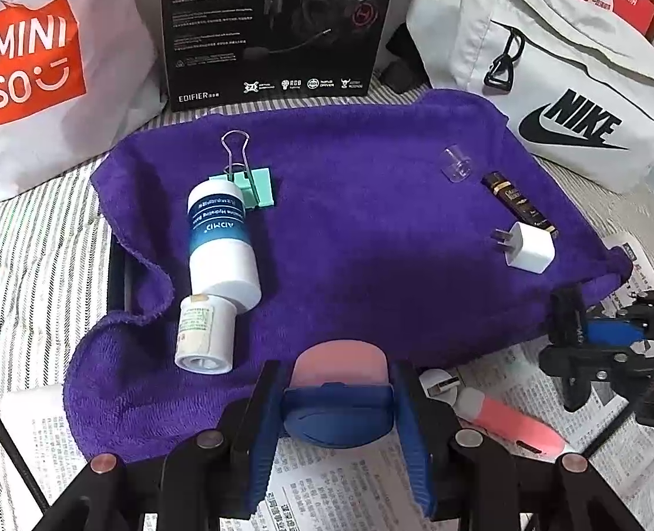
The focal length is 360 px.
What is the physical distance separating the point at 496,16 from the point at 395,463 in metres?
0.37

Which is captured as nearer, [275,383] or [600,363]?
[275,383]

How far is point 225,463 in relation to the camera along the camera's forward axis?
0.07 meters

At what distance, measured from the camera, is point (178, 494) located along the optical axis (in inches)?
2.21

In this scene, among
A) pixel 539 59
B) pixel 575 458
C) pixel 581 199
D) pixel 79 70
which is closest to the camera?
pixel 575 458

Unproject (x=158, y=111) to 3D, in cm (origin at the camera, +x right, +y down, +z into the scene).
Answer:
(-16.4, -15.1, 30.1)

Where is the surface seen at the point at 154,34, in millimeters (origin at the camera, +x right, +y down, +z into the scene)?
(-158, -213, 253)

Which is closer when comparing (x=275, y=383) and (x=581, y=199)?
(x=275, y=383)

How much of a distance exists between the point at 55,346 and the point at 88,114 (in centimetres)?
17.4

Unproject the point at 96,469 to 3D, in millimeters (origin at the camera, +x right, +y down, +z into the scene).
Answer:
(-53, 45, 60)

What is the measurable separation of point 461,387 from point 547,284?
0.12 m

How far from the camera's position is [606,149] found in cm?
29.9

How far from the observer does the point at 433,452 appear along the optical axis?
0.07 metres

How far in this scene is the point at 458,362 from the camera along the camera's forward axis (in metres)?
0.18

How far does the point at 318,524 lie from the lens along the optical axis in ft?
0.45

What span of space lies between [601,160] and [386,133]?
26.4 centimetres

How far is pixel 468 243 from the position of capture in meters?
0.24

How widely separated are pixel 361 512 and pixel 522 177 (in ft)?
0.95

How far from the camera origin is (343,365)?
0.363 feet

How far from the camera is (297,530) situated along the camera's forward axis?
13.4cm

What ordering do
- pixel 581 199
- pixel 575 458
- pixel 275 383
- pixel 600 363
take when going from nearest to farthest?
pixel 575 458, pixel 275 383, pixel 600 363, pixel 581 199

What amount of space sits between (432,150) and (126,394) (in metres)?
0.29

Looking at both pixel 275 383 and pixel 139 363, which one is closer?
pixel 275 383
